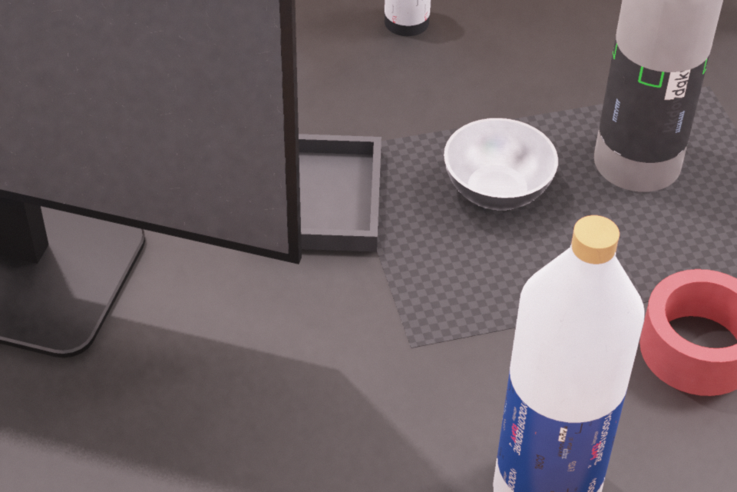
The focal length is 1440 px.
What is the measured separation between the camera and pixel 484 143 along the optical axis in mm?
1439

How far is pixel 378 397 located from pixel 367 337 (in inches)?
2.68

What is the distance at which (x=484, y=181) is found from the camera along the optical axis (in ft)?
4.68

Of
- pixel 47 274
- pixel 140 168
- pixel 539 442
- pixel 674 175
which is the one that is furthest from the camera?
pixel 674 175

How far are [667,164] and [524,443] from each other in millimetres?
425

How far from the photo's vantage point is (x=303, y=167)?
143.8 cm

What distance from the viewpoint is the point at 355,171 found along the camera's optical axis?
143.6 centimetres

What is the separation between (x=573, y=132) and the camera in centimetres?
148.4

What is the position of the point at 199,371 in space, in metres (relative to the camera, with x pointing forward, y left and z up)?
(1.269, 0.148, -0.110)

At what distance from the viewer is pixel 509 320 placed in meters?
1.31

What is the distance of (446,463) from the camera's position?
1.21 m

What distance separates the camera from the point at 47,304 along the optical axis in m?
1.30

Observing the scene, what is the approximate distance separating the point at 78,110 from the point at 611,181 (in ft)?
1.81

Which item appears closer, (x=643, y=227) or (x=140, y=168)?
(x=140, y=168)

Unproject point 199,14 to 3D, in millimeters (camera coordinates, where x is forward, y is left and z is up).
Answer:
(1047, 123, 167)

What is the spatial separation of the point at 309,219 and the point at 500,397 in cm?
26.9

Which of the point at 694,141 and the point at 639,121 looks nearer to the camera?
the point at 639,121
